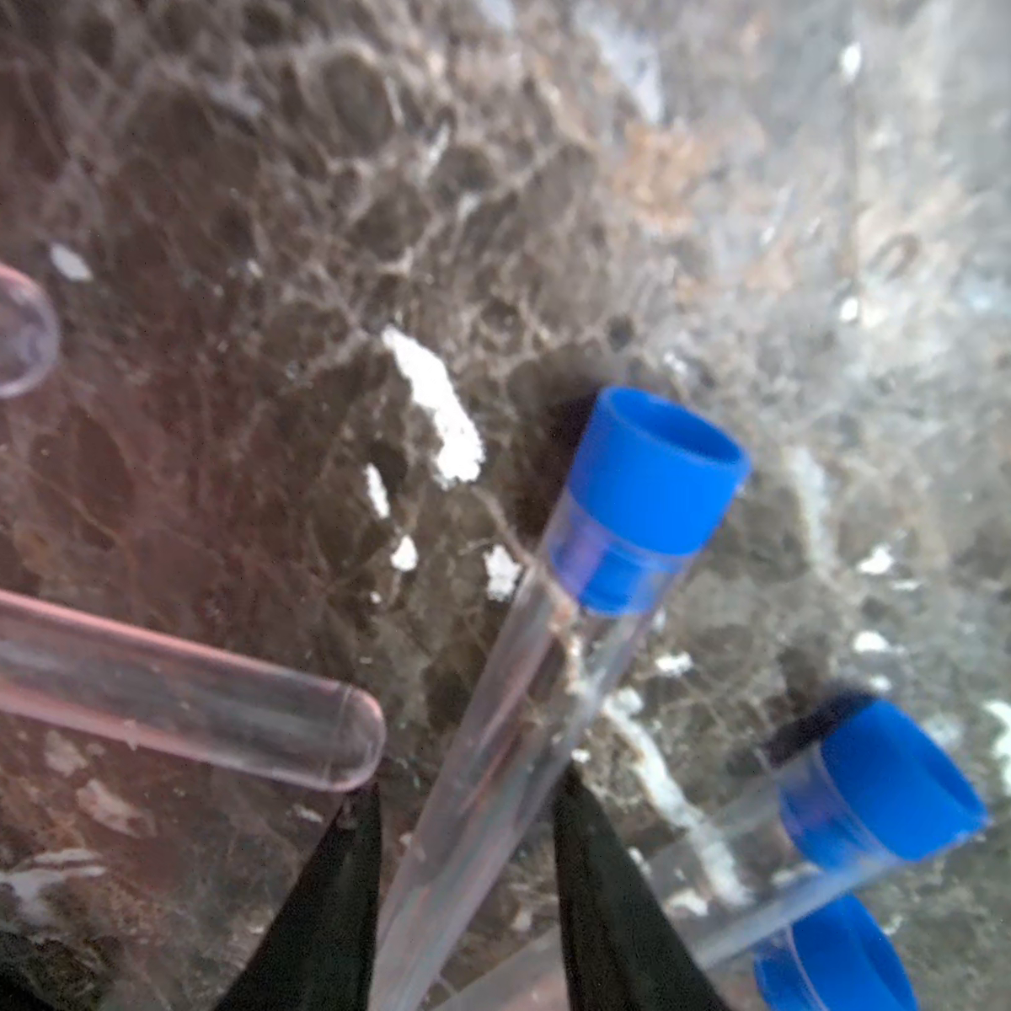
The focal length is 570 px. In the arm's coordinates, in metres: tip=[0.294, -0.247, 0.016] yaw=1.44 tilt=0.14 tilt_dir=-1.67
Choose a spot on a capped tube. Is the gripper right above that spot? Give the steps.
Capped tube: pixel (507, 699)
Spot straight below the gripper: (461, 810)
Error right in the picture ≈ 0.007 m
Error up in the picture ≈ 0.025 m
Picture right, in the arm's axes = (cos(yaw), sin(yaw)) = (cos(1.44), sin(1.44)) = (0.130, 0.991)
Picture up, in the arm's axes = (-sin(yaw), cos(yaw)) = (-0.991, 0.130)
Move = error right × picture right + error up × picture up = 0.007 × (0.130, 0.991) + 0.025 × (-0.991, 0.130) = (-0.024, 0.010) m
Target = tip + move = (0.294, -0.247) + (-0.024, 0.010) = (0.270, -0.237) m
Distance to move = √((-0.024)² + 0.010²) = 0.026 m
Lined up (within 0.02 m)? 0.026 ≥ 0.02, so no
